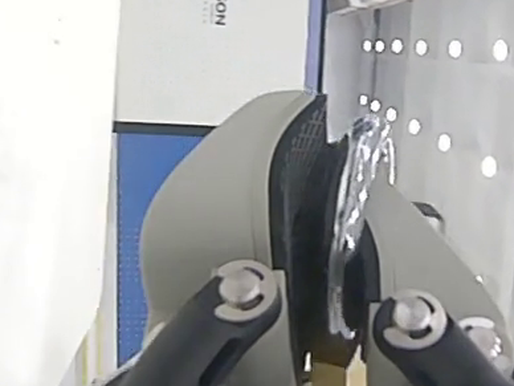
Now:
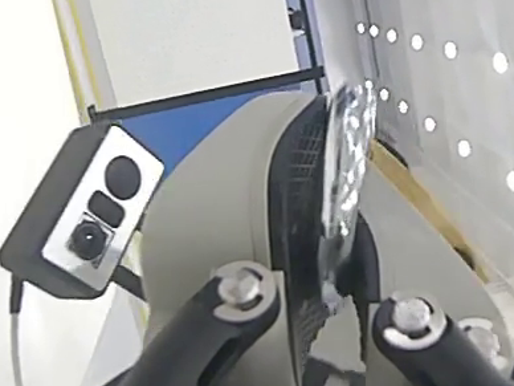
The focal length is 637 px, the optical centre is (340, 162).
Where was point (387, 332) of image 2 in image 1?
on the gripper
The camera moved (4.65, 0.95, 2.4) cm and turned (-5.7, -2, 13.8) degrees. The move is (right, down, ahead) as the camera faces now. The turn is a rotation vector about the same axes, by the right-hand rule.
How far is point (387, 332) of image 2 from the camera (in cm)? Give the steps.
Same point in image 1: it moves with the camera, so can't triangulate
Depth by eye: about 8.9 cm
